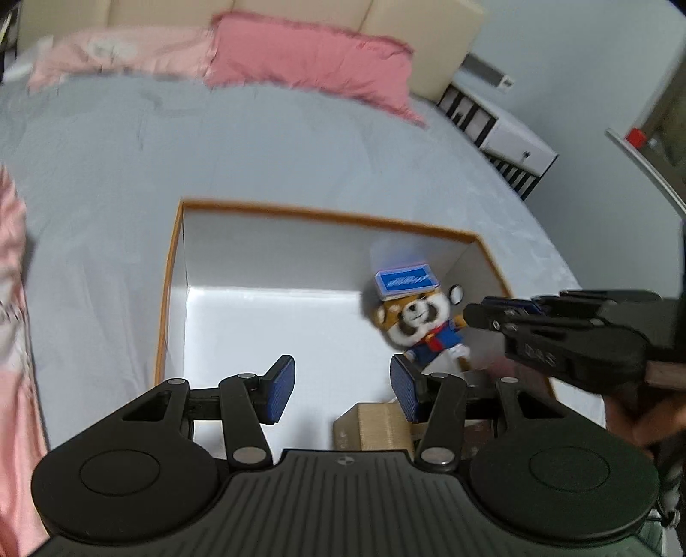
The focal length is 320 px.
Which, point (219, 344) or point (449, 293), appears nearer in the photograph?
point (219, 344)

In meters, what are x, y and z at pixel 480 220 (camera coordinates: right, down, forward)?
(0.286, -0.139, 0.621)

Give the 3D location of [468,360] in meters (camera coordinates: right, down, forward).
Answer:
(0.124, 0.072, 0.297)

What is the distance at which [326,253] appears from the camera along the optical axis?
0.296 m

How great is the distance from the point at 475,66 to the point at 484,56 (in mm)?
75

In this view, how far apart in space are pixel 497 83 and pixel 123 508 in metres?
1.765

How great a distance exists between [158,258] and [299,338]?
0.593 feet

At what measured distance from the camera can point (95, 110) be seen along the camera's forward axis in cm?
43.4

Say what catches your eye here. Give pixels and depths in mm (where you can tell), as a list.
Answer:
- white nightstand [515, 142]: 1061 mm
- large open storage box [172, 274]: 190 mm
- paler pink pillow [116, 52]
- deep pink pillow [313, 64]: 782 mm
- cream headboard [420, 47]: 976 mm
- tan cardboard box [377, 429]: 216 mm

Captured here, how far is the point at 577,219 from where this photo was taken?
3.882ft

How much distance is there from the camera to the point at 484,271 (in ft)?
1.027

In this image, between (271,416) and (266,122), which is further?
(266,122)

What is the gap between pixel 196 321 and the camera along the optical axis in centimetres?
28.2

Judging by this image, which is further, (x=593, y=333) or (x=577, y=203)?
(x=577, y=203)

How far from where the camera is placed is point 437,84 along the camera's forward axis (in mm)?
1129

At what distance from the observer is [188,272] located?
10.85 inches

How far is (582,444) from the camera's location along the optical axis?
0.051 metres

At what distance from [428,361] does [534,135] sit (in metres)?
1.468
